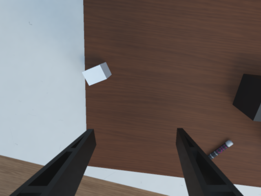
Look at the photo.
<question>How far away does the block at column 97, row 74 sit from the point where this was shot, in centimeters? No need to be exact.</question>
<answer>about 20 cm</answer>
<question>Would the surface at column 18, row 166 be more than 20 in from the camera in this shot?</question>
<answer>yes</answer>
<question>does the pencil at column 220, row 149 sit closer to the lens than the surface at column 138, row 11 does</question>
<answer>no</answer>
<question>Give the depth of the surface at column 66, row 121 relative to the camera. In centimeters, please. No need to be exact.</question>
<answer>about 27 cm</answer>
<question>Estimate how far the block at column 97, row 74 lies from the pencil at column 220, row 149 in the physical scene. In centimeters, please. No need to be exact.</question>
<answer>about 25 cm</answer>
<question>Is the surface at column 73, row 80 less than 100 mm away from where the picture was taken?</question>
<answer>no</answer>
